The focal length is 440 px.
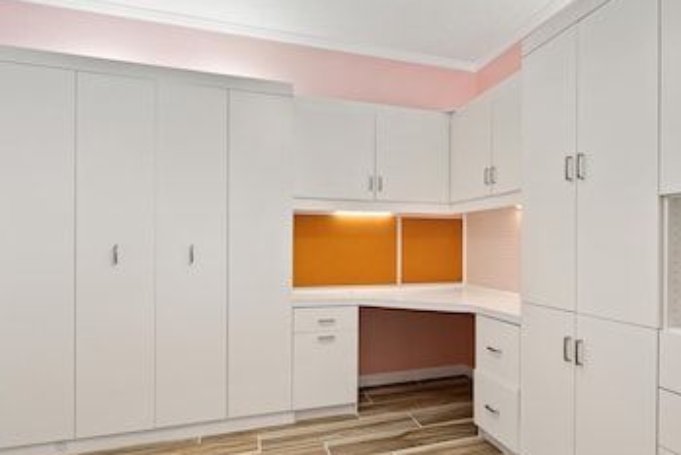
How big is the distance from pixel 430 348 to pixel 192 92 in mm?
2743

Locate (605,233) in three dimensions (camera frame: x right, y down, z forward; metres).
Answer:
(1.08, 0.03, 1.64)

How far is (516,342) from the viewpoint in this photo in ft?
7.20

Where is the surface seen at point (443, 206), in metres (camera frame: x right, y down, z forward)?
(0.87, -0.16, 3.46)

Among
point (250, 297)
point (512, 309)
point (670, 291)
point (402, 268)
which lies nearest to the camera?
point (670, 291)

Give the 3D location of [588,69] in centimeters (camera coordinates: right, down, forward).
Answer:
(106, -66, 177)

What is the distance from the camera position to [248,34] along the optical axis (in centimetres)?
362

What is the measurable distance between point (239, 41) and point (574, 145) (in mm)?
2706

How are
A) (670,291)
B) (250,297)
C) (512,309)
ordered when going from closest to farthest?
(670,291), (512,309), (250,297)

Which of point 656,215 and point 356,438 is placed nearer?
point 656,215

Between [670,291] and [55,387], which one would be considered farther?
[55,387]

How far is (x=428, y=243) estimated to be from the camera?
151 inches

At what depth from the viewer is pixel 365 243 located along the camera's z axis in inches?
146

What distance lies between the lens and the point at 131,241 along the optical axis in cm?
281

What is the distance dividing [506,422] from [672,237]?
1.37m

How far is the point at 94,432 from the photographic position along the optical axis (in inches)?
106

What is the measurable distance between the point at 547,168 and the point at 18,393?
3013mm

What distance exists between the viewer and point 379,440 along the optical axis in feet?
8.65

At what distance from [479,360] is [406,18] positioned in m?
2.45

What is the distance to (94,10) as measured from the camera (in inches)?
134

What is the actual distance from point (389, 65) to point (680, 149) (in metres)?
2.86

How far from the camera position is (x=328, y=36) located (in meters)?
3.65

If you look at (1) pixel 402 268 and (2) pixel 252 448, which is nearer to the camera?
(2) pixel 252 448
